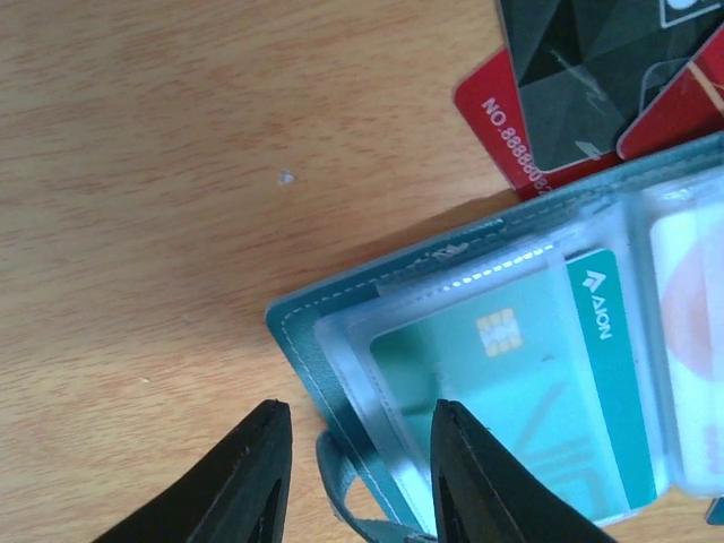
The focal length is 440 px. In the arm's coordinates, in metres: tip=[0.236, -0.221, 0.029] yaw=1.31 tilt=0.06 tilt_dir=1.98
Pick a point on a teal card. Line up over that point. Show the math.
Teal card: pixel (534, 353)
Spot straight below the gripper: (360, 399)
Offset right in the picture ≈ 0.038 m
Offset up in the picture ≈ 0.013 m
Picture right, in the arm's axes = (cos(yaw), sin(yaw)) = (cos(1.31), sin(1.31)) = (0.258, 0.966)
Picture up, in the arm's axes = (-sin(yaw), cos(yaw)) = (-0.966, 0.258)
Move = offset right × picture right + offset up × picture up = 0.038 × (0.258, 0.966) + 0.013 × (-0.966, 0.258) = (-0.003, 0.040) m
New position = tip + move = (0.236, -0.221) + (-0.003, 0.040) = (0.233, -0.181) m
Distance to move = √((-0.003)² + 0.040²) = 0.040 m
Lined up already (within 0.02 m)? 0.040 ≥ 0.02, so no
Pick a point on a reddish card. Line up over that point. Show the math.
Reddish card: pixel (687, 112)
Spot straight below the gripper: (360, 399)
Offset right in the picture ≈ 0.064 m
Offset up in the picture ≈ 0.063 m
Picture right, in the arm's axes = (cos(yaw), sin(yaw)) = (cos(1.31), sin(1.31)) = (0.258, 0.966)
Picture up, in the arm's axes = (-sin(yaw), cos(yaw)) = (-0.966, 0.258)
Move = offset right × picture right + offset up × picture up = 0.064 × (0.258, 0.966) + 0.063 × (-0.966, 0.258) = (-0.044, 0.078) m
New position = tip + move = (0.236, -0.221) + (-0.044, 0.078) = (0.192, -0.143) m
Distance to move = √((-0.044)² + 0.078²) = 0.090 m
Lined up already (within 0.02 m)? 0.090 ≥ 0.02, so no
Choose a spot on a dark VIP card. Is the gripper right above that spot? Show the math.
Dark VIP card: pixel (584, 55)
Spot straight below the gripper: (360, 399)
Offset right in the picture ≈ 0.043 m
Offset up in the picture ≈ 0.072 m
Picture right, in the arm's axes = (cos(yaw), sin(yaw)) = (cos(1.31), sin(1.31)) = (0.258, 0.966)
Picture up, in the arm's axes = (-sin(yaw), cos(yaw)) = (-0.966, 0.258)
Move = offset right × picture right + offset up × picture up = 0.043 × (0.258, 0.966) + 0.072 × (-0.966, 0.258) = (-0.058, 0.060) m
New position = tip + move = (0.236, -0.221) + (-0.058, 0.060) = (0.178, -0.161) m
Distance to move = √((-0.058)² + 0.060²) = 0.083 m
Lined up (within 0.02 m)? 0.083 ≥ 0.02, so no
